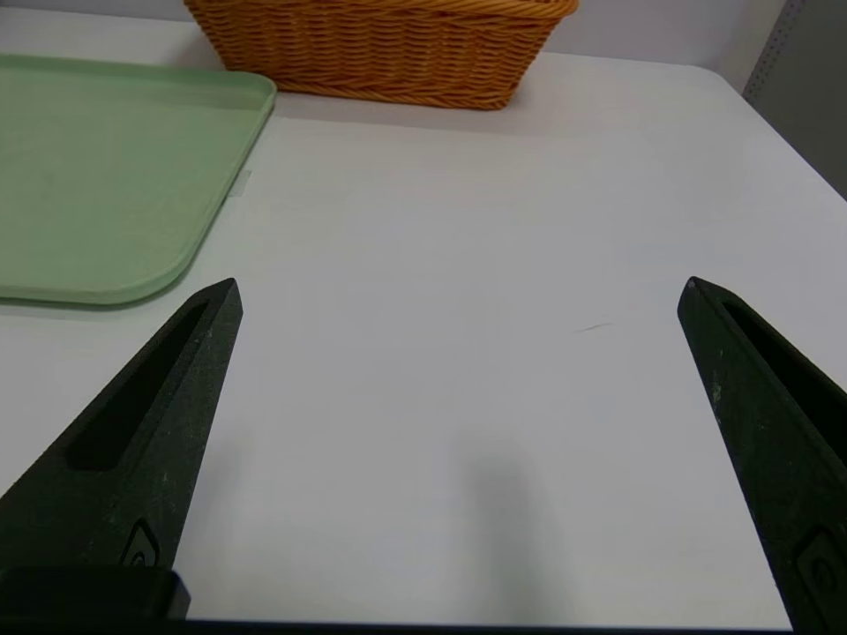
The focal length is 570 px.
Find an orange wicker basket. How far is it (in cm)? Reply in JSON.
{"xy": [386, 53], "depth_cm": 42.1}
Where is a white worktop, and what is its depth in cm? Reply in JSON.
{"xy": [458, 203], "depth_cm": 35.0}
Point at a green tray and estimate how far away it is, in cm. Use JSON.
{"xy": [24, 168], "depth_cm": 33.9}
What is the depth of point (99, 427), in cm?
8.0
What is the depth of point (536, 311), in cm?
28.1
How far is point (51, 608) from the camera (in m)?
0.054
